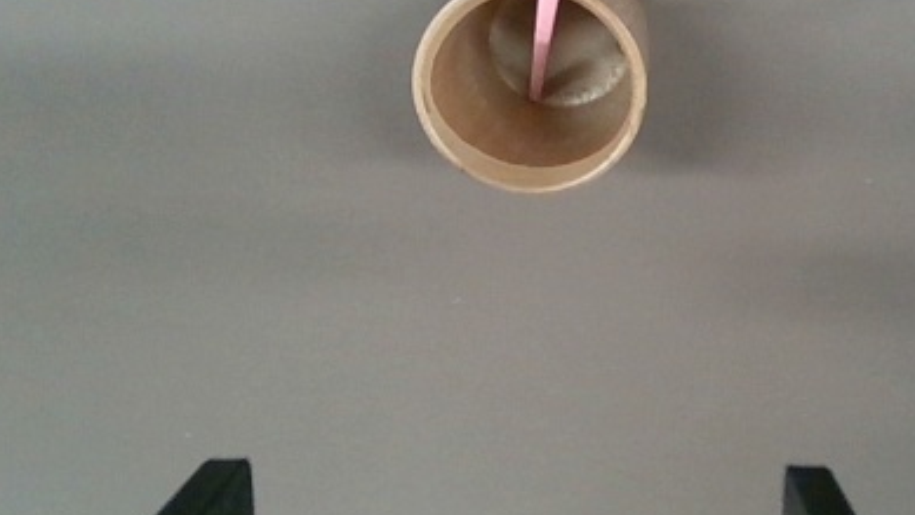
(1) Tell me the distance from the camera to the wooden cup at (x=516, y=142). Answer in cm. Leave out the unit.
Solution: 37.7
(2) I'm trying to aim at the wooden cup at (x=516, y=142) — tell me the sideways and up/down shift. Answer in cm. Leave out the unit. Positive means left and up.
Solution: [1.6, 4.1]
